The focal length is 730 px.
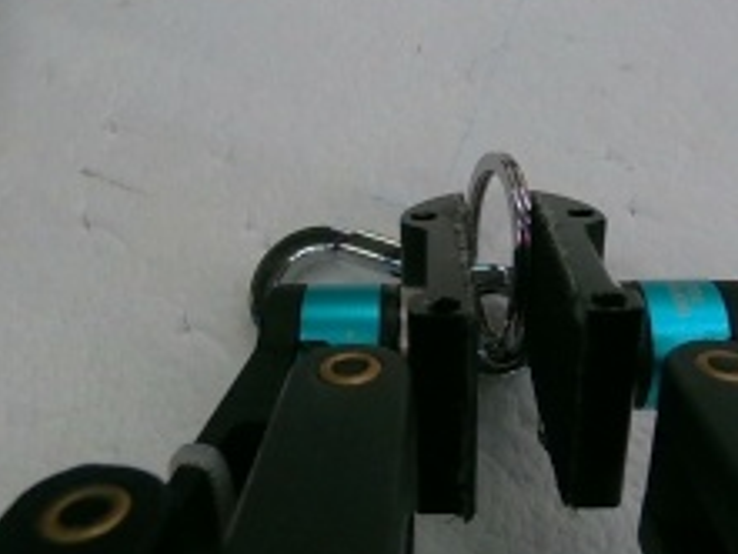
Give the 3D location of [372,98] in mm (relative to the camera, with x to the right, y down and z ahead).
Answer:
(1, -34, 141)

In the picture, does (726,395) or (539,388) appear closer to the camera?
(726,395)

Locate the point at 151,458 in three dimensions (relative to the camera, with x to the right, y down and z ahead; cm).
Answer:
(-3.3, 2.8, 11.4)

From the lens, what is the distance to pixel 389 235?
127mm

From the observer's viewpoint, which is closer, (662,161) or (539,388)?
(539,388)

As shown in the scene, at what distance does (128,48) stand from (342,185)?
0.057 metres

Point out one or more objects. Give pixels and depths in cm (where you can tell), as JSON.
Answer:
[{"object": "metal carabiner clip", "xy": [305, 255], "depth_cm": 12.5}, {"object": "silver key ring", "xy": [495, 181]}]

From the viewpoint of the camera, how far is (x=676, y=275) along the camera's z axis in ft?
0.387

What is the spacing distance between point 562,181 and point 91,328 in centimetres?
8.5

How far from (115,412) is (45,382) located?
0.014 metres

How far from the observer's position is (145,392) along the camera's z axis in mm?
119

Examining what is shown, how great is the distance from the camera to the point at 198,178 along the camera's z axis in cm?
13.7

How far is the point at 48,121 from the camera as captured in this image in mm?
147

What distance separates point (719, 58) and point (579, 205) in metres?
0.062

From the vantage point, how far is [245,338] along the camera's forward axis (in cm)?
12.1

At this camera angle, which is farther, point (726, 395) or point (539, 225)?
point (539, 225)

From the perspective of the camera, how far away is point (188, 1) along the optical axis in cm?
15.8

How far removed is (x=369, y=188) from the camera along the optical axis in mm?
132
